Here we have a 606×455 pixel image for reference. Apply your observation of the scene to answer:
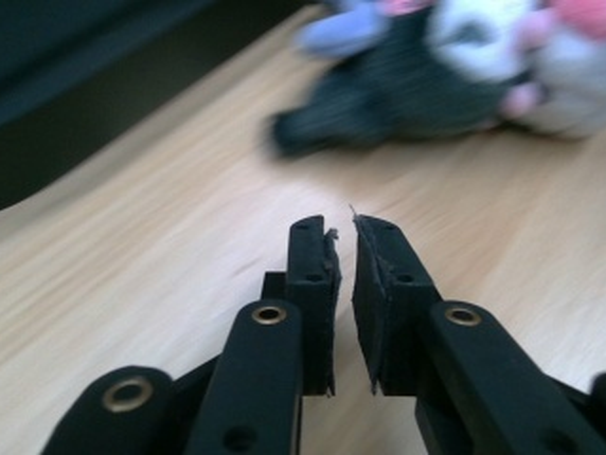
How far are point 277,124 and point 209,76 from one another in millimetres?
54

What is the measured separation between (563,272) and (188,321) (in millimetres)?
117

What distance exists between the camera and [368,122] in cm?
14.3

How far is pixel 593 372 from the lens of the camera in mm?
113

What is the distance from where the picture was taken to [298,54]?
0.618 feet

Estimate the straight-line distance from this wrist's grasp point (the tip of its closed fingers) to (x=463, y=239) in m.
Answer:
0.049

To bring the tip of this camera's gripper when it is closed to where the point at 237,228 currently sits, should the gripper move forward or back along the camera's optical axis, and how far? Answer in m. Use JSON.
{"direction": "forward", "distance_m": 0.027}

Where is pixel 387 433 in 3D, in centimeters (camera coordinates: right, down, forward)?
(2.2, 5.4, 10.7)

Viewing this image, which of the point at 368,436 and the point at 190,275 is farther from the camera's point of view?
the point at 190,275

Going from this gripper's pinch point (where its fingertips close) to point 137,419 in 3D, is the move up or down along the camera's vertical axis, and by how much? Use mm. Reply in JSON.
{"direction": "down", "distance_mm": 17}

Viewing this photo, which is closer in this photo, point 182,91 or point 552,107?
point 552,107

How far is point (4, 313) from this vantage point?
4.97 inches

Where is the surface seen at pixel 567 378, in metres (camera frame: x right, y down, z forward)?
(0.072, 0.041, 0.112)

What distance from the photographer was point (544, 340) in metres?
0.118

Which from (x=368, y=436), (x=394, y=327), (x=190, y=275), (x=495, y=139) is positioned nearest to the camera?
(x=394, y=327)

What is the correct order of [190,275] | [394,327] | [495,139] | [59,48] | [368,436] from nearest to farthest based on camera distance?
[394,327] → [368,436] → [190,275] → [495,139] → [59,48]

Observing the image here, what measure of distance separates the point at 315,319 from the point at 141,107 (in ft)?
0.425

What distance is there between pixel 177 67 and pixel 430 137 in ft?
0.349

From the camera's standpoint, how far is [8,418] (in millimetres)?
111

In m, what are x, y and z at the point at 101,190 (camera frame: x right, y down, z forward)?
(-0.074, -0.014, 0.151)

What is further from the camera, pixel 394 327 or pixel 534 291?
pixel 534 291

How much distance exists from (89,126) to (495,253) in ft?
0.491

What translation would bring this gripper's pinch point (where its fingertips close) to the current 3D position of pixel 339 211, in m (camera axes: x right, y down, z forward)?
(0.004, -0.013, 0.029)

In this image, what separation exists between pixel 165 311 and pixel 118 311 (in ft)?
0.049

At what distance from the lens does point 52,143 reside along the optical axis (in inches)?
5.67

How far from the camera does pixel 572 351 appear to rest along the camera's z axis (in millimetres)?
116

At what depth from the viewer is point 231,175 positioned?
0.153m
